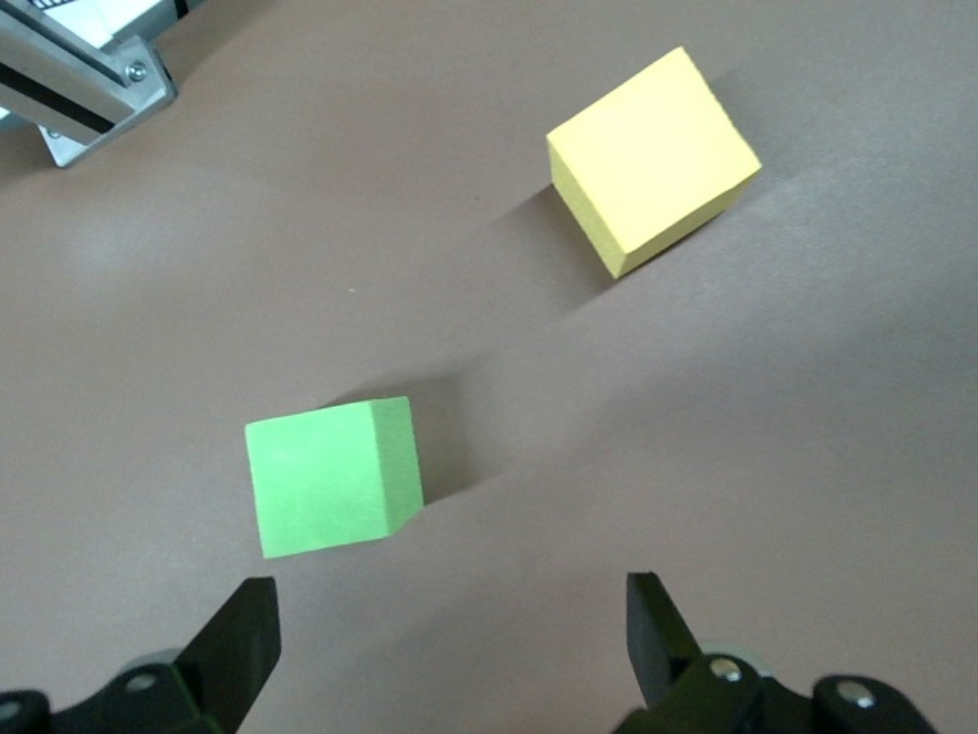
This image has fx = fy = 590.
To keep clear of the green cube at pixel [333, 470], which way should the gripper head, left or right, from the camera's view?

Right.

False or true: from the camera, it is false that the yellow block at pixel [653, 159] is right of the green cube at pixel [333, 470]?

False.

Would the yellow block at pixel [653, 159] be on the left or right hand side of a person looking over the camera's shoulder?

Right.

